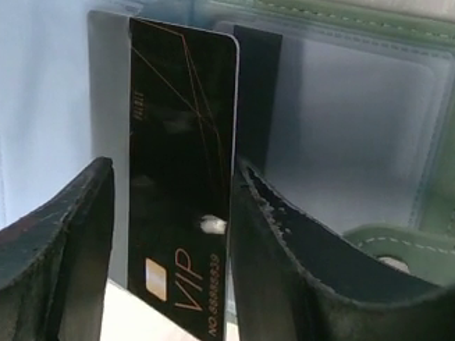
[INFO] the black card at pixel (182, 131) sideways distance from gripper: right 0.3 cm
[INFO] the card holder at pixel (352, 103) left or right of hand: right
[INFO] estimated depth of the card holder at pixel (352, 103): 13.5 cm
